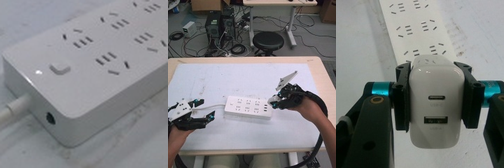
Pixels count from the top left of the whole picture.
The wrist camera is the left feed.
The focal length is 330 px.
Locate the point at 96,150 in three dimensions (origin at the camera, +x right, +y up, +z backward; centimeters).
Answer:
(0.7, -4.3, -22.2)

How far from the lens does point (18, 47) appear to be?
0.812 feet

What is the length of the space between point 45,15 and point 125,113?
0.485 feet

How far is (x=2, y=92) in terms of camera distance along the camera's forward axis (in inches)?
9.94

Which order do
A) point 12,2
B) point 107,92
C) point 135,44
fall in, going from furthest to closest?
1. point 12,2
2. point 135,44
3. point 107,92

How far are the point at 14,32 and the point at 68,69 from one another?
107mm

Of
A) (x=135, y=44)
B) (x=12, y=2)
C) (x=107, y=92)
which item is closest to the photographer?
(x=107, y=92)

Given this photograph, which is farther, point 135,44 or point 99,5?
point 99,5

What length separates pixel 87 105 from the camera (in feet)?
0.69

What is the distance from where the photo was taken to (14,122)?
0.23 meters

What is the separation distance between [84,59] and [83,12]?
0.12m

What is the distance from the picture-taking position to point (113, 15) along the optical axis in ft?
0.95

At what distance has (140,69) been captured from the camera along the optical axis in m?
0.24

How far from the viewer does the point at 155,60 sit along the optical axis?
0.25 meters

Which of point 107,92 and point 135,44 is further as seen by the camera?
point 135,44

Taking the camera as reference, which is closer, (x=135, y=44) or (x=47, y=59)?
(x=47, y=59)

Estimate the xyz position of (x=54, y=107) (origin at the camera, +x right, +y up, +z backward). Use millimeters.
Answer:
(-19, -14, -207)

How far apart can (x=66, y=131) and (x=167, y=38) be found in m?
0.12

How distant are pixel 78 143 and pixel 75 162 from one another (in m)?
0.01

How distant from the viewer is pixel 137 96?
244 mm

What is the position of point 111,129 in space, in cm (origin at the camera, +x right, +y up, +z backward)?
(1.8, -3.1, -23.5)

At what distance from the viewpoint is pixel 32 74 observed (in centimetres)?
22.6

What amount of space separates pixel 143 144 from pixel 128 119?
23mm
